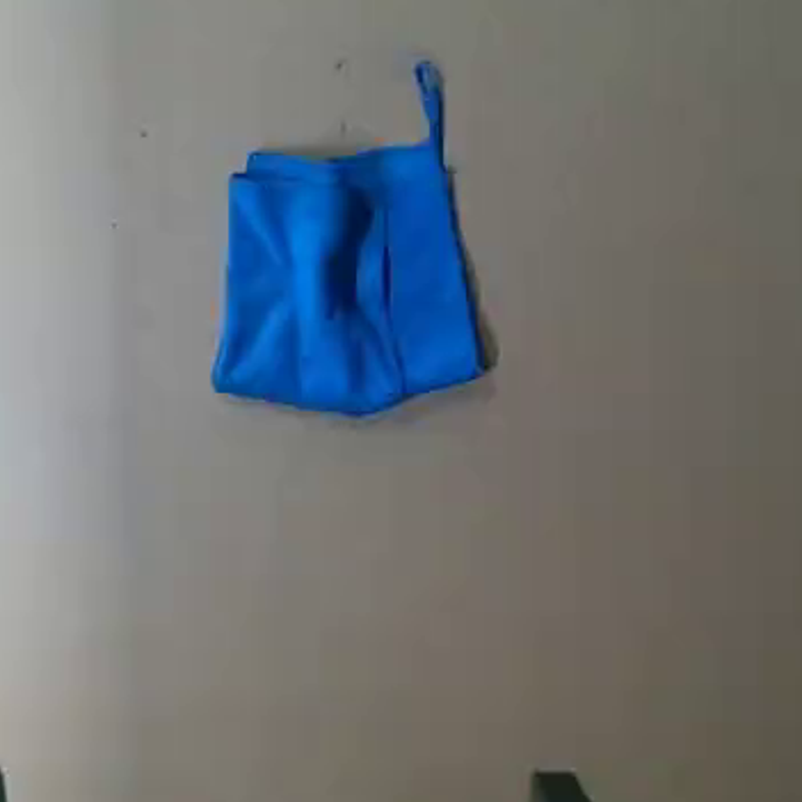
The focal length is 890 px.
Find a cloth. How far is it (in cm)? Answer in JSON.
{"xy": [348, 307], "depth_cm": 53.1}
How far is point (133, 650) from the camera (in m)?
0.603
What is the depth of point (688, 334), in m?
0.550
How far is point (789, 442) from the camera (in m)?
0.567
